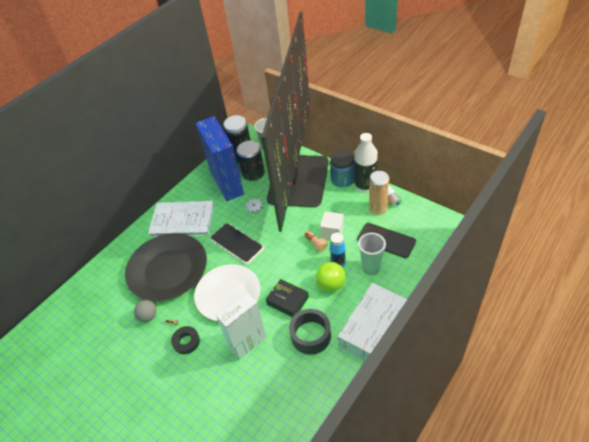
<question>What's the distance between the spot at (319, 143) and the phone at (393, 239)? Reply in plain English.</question>
<answer>The distance from the spot at (319, 143) to the phone at (393, 239) is 59 centimeters.</answer>
<question>Measure how far the bolt at (317, 242) and the spot at (109, 426) are from each other. Reply in plain English.</question>
<answer>The 3D distance between the bolt at (317, 242) and the spot at (109, 426) comes to 68 centimeters.</answer>
<question>From where this photo was taken, how far away is the plate at (166, 267)? Reply in plain English.</question>
<answer>The camera sees the plate at (166, 267) at a depth of 146 centimeters.</answer>
